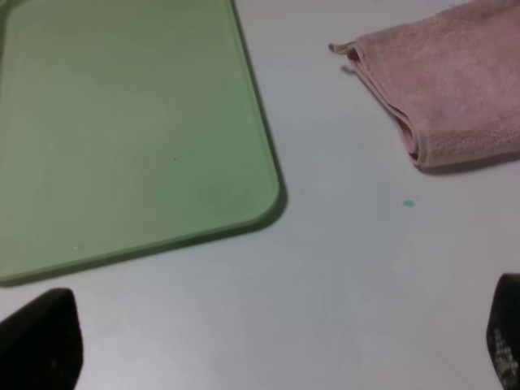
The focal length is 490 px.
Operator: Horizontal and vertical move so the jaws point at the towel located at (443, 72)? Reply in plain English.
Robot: Roughly 15.9 centimeters right and 0.5 centimeters up.
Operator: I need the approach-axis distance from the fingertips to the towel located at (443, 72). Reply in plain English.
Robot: Still 35.2 centimeters.
